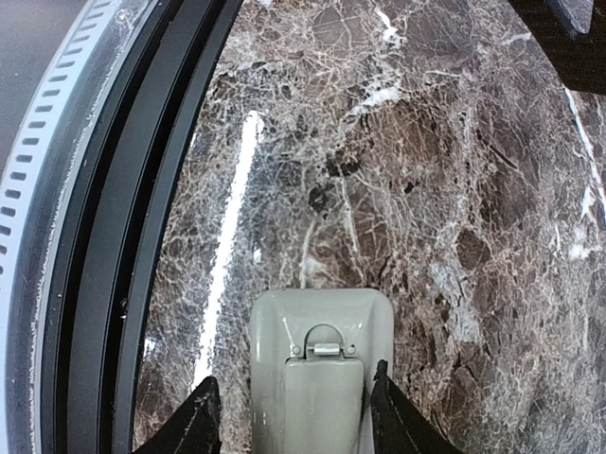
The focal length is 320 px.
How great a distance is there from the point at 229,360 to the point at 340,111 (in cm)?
11.5

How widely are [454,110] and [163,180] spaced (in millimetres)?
138

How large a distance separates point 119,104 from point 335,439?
177mm

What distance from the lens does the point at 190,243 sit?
5.05 inches

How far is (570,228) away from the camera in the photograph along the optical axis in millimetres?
119

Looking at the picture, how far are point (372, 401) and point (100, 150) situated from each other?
16.1 cm

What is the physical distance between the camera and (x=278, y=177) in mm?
132

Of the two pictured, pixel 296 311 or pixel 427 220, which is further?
pixel 427 220

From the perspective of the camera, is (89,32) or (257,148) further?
(89,32)

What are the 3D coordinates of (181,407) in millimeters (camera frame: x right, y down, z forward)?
(-29, 47, 72)

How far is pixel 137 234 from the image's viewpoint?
13.2 centimetres

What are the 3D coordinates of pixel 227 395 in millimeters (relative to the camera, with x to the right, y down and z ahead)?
(-26, 67, 115)

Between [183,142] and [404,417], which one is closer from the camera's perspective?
[404,417]

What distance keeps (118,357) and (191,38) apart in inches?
6.50

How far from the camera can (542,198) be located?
0.123 metres

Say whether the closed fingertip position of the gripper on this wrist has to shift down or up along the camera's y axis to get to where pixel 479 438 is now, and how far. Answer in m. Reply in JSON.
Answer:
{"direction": "down", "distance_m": 0.040}

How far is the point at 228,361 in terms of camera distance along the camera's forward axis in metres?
0.118

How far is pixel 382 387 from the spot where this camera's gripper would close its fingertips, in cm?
2.8

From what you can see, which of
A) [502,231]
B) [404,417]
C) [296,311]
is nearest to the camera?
[404,417]

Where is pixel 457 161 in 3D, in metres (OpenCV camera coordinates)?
(0.072, -0.029, 0.129)

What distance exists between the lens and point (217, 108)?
140 mm

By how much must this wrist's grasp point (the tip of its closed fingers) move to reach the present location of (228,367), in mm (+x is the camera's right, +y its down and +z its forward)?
(-26, 3, 24)

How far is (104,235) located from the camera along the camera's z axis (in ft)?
0.430

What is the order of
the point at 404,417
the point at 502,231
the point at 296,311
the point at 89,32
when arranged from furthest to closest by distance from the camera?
the point at 89,32 > the point at 502,231 > the point at 296,311 > the point at 404,417

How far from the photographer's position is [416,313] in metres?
0.118

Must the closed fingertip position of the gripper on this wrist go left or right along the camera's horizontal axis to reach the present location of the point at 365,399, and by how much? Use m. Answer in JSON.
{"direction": "right", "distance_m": 0.022}

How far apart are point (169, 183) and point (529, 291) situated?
16.7 cm
